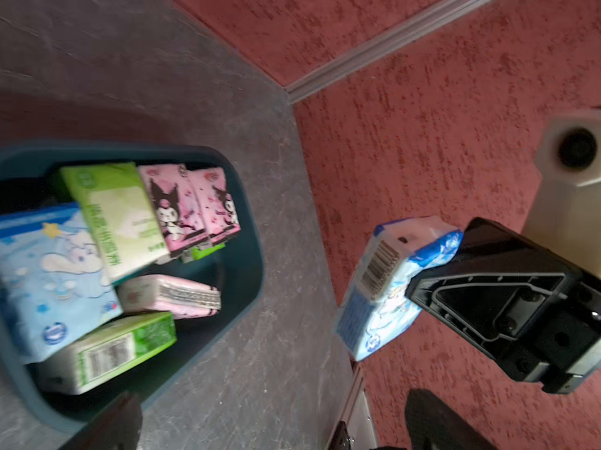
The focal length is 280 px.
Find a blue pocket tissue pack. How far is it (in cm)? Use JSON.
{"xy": [57, 294], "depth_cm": 15.3}
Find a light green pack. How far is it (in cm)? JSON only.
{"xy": [107, 189], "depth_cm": 19.3}
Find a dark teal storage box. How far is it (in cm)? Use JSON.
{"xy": [231, 268], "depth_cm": 35.5}
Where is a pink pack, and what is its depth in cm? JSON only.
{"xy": [165, 178], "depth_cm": 23.7}
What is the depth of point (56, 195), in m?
0.19
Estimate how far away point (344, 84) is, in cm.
71.5
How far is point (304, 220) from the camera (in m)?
0.65
